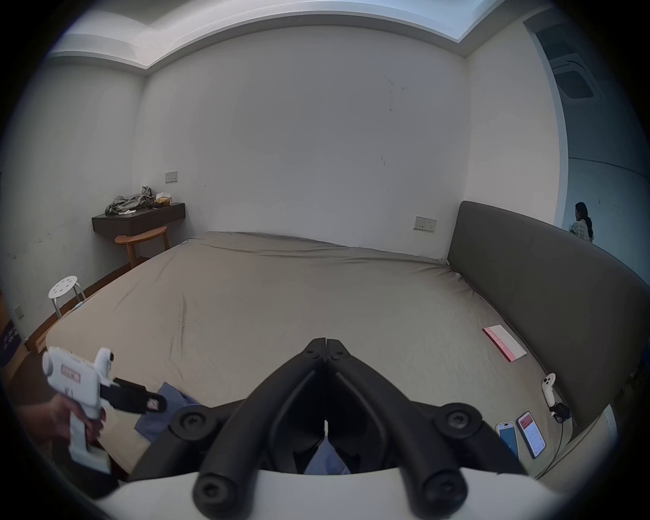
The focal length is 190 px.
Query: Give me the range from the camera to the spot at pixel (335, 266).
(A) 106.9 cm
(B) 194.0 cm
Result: A
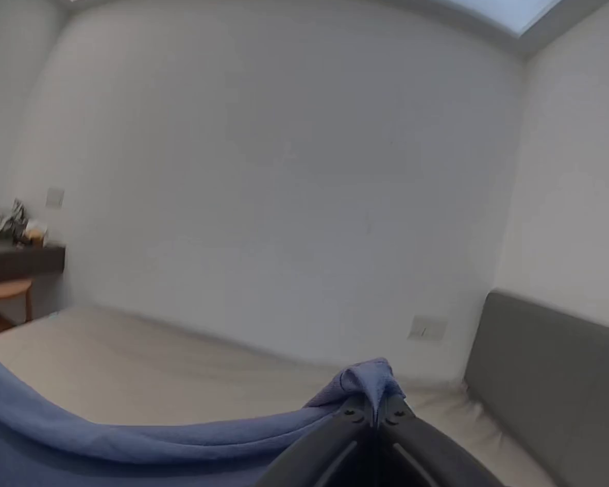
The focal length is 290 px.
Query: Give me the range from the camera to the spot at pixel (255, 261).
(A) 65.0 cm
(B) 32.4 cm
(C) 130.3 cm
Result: C
